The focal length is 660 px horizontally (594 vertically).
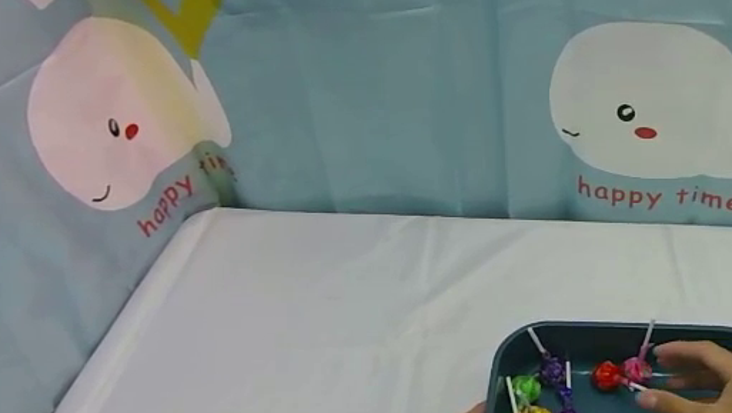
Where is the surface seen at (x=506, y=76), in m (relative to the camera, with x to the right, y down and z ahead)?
(0.133, -0.140, 0.624)

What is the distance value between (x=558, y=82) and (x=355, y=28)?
0.671ft

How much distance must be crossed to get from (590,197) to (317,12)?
0.370m

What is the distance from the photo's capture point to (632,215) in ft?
2.371

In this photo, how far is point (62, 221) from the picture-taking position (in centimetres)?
69.7

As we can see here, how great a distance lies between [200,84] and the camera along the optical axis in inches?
28.98

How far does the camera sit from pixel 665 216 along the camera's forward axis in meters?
0.714

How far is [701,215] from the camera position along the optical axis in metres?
0.704

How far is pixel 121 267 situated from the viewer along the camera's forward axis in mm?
775

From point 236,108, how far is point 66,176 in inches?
6.54

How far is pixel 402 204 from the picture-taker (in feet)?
2.635

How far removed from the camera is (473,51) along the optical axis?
615mm

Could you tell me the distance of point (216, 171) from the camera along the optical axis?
88.4 centimetres

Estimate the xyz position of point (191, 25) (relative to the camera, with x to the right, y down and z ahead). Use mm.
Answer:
(-160, -191, 667)

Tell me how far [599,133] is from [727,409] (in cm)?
33.3

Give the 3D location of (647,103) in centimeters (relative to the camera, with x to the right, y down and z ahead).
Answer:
(27.2, -11.1, 60.3)

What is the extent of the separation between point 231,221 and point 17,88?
0.286 m
